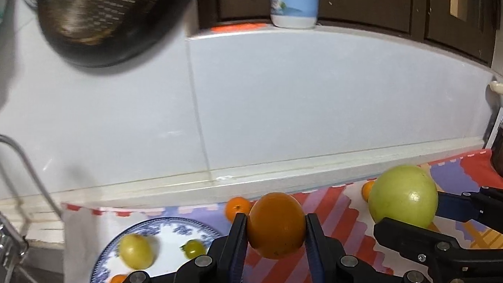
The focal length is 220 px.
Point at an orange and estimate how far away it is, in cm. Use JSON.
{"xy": [276, 224], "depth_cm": 11.0}
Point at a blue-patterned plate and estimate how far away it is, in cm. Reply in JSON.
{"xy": [104, 264], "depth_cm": 22.3}
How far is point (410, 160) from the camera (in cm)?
38.4
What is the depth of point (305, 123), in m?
0.308
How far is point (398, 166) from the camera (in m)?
0.138
